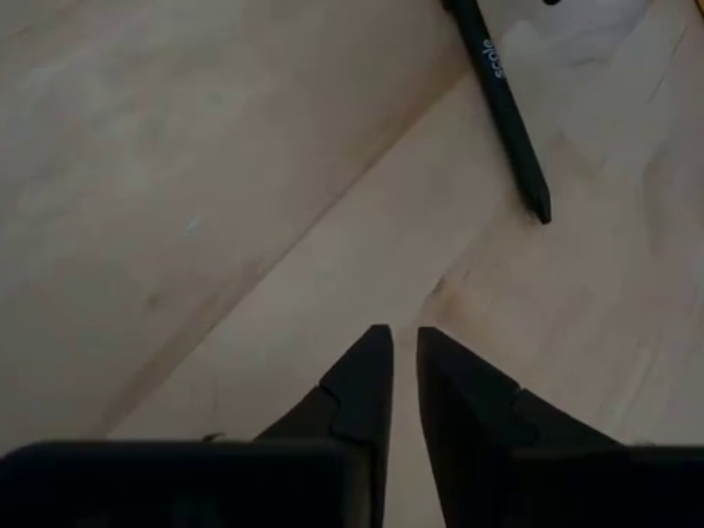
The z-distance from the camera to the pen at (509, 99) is 201 millimetres.
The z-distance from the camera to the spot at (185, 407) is 139 millimetres.
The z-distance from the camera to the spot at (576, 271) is 199 millimetres.
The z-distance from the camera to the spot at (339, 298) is 162 millimetres.
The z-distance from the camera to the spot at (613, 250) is 209 millimetres.
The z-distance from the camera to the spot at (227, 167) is 160 millimetres.
